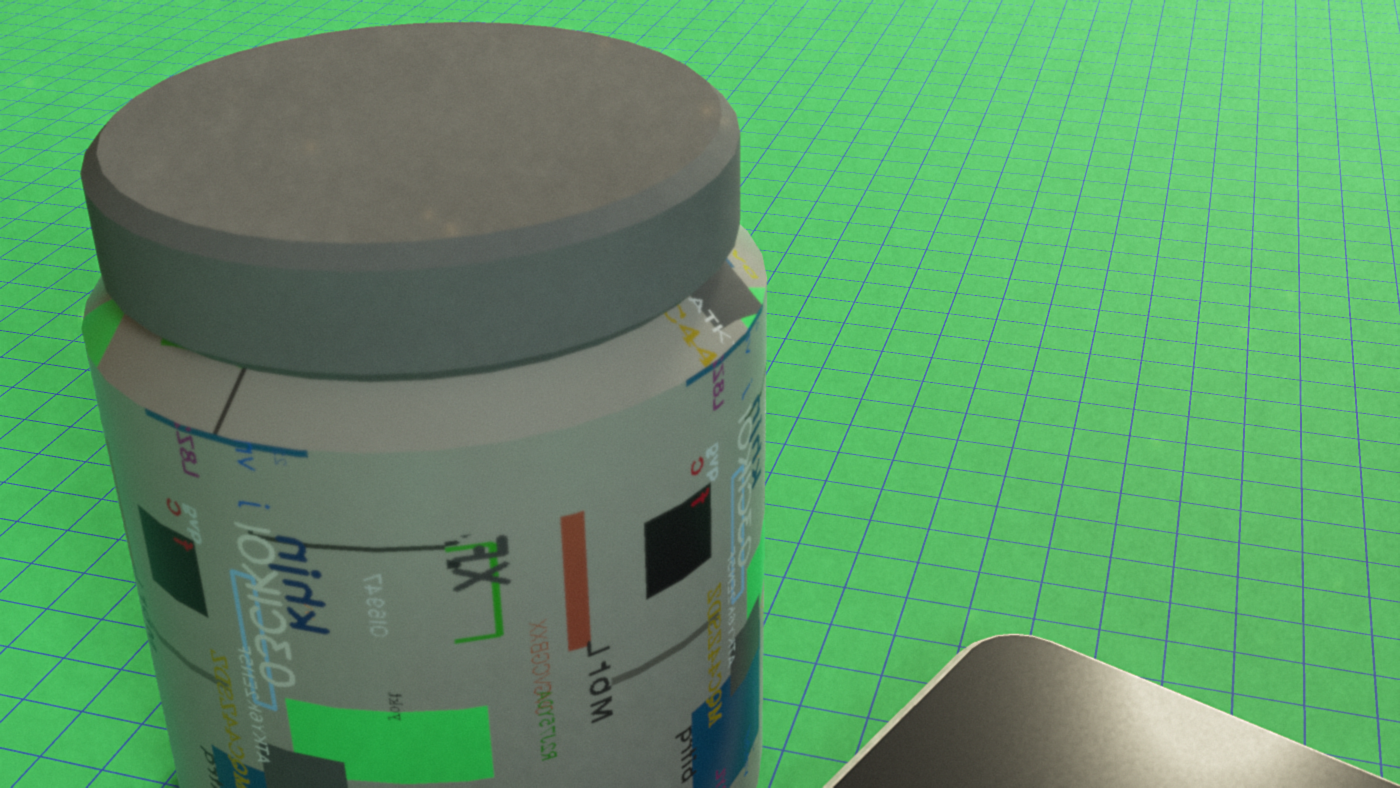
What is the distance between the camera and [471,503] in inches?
6.69

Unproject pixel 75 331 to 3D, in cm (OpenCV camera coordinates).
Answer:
(-13.1, -1.3, 35.7)

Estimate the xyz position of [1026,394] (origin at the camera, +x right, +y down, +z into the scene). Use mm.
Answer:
(63, 0, 330)

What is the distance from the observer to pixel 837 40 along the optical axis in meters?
0.52

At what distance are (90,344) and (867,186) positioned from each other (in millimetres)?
263

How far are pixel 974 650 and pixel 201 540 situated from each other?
0.12 m

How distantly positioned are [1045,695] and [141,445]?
0.423 feet

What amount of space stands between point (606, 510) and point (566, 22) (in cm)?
38.6

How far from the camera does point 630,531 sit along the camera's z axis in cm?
18.0

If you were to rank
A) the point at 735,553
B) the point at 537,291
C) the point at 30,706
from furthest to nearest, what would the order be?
the point at 30,706 → the point at 735,553 → the point at 537,291

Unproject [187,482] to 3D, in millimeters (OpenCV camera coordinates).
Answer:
(-53, 9, 175)

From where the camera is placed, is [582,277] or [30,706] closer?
[582,277]

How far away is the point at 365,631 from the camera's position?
6.96 inches

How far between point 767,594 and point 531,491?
0.359ft

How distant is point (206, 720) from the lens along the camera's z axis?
19.4 cm

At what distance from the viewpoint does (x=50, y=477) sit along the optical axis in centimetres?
30.8

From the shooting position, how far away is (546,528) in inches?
6.85

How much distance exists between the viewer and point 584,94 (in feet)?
0.64

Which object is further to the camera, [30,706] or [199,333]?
[30,706]

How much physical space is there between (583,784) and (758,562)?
0.04m

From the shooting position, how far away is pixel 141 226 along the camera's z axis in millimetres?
167

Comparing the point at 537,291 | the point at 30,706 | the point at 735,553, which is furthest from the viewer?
the point at 30,706

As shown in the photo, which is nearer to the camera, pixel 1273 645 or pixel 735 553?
pixel 735 553
